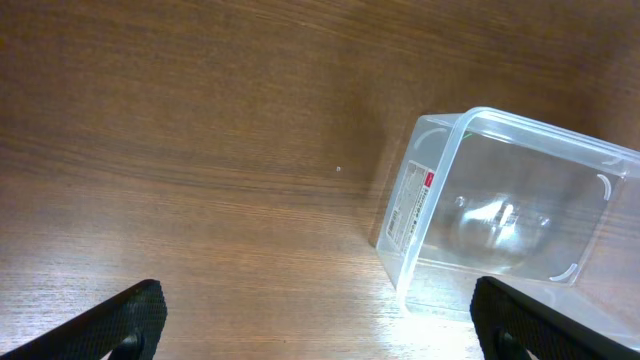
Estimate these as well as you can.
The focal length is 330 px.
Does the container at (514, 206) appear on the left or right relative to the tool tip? right
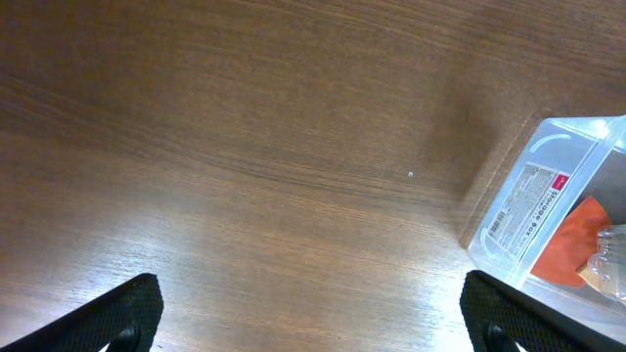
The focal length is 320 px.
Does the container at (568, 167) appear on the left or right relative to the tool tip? right
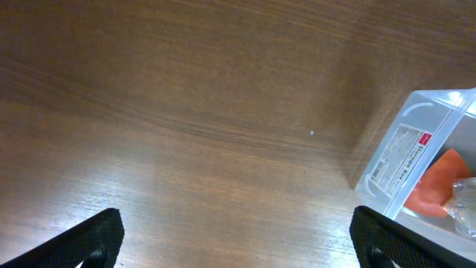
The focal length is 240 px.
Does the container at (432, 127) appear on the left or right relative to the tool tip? right
